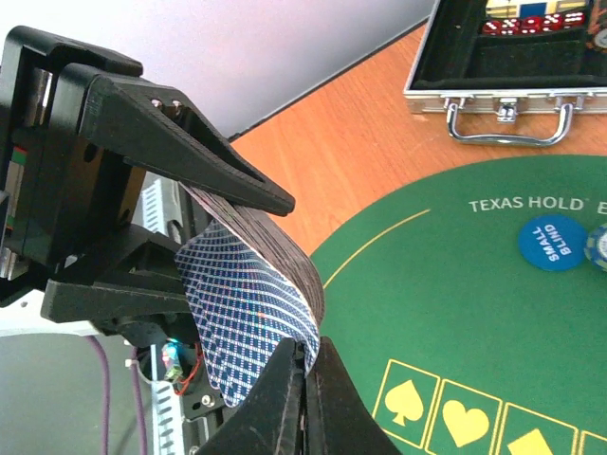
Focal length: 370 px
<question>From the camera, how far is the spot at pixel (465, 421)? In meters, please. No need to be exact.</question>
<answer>0.28 meters</answer>
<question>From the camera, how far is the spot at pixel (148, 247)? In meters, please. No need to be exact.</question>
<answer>0.17 meters</answer>
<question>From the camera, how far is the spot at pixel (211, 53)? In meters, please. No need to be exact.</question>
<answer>0.49 meters</answer>
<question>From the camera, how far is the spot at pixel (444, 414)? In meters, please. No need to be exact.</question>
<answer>0.28 meters</answer>
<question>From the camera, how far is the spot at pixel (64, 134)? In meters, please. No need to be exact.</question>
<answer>0.12 meters</answer>
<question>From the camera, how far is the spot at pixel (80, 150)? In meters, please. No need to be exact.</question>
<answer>0.12 meters</answer>
